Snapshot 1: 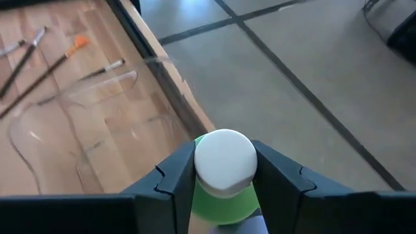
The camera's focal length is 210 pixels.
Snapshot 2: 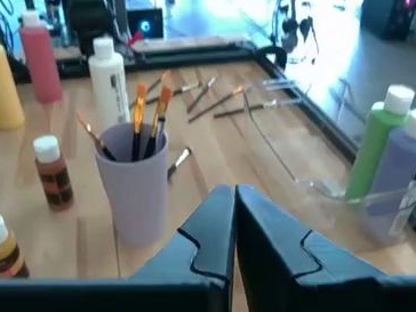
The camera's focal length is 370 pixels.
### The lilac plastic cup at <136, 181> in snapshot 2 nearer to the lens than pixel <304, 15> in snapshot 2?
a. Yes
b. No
a

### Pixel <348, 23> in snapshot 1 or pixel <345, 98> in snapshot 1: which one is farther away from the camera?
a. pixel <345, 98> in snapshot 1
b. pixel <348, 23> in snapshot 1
b

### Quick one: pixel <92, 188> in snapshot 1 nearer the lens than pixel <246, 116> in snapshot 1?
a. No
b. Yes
b

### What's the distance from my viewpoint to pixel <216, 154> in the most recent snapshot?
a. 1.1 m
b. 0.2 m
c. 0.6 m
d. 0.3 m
c

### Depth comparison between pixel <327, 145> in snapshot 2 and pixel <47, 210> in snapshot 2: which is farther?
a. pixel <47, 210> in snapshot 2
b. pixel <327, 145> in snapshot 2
b

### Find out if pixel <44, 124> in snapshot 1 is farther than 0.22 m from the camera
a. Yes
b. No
a

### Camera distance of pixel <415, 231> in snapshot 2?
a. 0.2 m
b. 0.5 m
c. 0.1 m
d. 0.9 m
b

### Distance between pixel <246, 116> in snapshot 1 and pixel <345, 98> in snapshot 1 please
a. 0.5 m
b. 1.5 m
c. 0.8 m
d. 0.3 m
c

